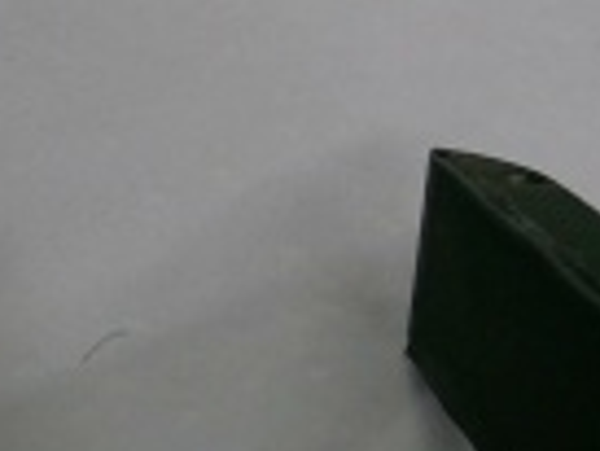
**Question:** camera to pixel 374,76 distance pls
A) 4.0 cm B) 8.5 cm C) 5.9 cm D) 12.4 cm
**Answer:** D)

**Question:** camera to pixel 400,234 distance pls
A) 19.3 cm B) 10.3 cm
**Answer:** B)

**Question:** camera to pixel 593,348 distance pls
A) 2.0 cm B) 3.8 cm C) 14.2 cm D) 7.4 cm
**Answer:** D)

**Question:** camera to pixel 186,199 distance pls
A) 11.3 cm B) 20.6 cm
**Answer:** A)

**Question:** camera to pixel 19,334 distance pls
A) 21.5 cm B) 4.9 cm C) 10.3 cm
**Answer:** C)

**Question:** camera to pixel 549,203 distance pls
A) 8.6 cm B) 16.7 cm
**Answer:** A)

